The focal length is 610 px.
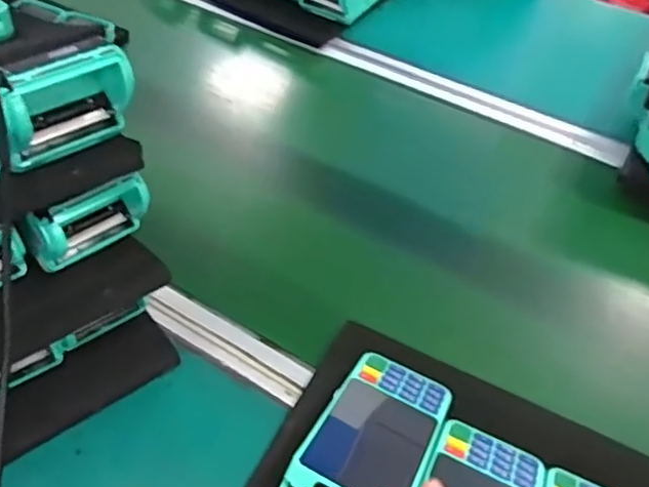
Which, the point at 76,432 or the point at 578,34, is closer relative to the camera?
the point at 76,432

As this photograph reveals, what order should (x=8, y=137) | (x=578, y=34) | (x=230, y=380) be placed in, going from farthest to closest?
(x=578, y=34), (x=230, y=380), (x=8, y=137)

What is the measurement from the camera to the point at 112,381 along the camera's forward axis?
467 millimetres

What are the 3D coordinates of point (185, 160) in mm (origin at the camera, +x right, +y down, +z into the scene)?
(-208, -122, 903)

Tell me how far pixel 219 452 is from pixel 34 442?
140 millimetres

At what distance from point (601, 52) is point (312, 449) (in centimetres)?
95.8

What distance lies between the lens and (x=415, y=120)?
92.6cm

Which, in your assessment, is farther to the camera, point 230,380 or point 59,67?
point 230,380

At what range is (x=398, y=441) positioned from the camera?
0.421 m

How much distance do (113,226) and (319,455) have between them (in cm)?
21.8

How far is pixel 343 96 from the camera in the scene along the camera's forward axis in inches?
36.13

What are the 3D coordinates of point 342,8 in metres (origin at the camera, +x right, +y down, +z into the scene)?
(0.017, -0.287, 0.805)

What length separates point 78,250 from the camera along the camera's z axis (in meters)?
0.409

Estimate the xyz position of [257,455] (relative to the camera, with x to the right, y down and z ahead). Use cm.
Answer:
(-5.1, 16.1, 45.1)

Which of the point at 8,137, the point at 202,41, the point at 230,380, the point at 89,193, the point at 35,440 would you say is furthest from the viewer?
the point at 202,41

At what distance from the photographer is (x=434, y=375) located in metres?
0.504

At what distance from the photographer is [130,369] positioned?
1.569 feet

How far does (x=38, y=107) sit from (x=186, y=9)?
57.5cm

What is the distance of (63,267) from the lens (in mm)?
407

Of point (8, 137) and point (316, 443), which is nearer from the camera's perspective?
point (8, 137)

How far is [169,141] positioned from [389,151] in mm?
322

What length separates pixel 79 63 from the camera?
12.84 inches

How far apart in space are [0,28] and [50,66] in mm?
75
